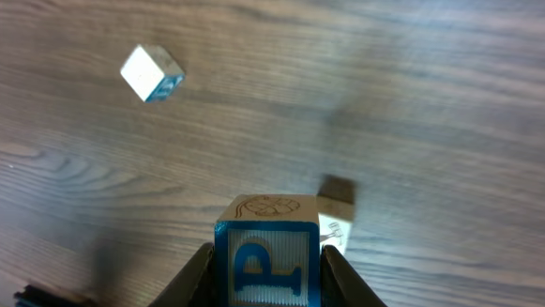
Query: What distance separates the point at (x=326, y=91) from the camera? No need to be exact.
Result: 0.22 metres from the camera.
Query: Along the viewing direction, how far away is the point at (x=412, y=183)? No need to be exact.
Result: Around 0.22 metres.
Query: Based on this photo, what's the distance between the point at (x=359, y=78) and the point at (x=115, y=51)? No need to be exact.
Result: That's roughly 0.21 metres.
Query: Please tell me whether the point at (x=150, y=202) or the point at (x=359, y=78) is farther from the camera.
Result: The point at (x=150, y=202) is deeper.
